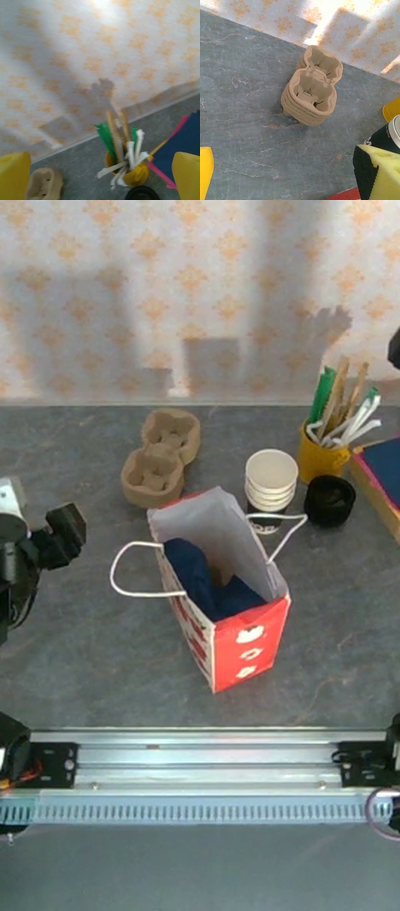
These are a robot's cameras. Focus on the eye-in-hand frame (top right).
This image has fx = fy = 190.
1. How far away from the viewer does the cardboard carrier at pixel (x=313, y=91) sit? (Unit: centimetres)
43.4 cm
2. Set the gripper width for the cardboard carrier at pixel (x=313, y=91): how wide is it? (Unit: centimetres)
10.7 cm
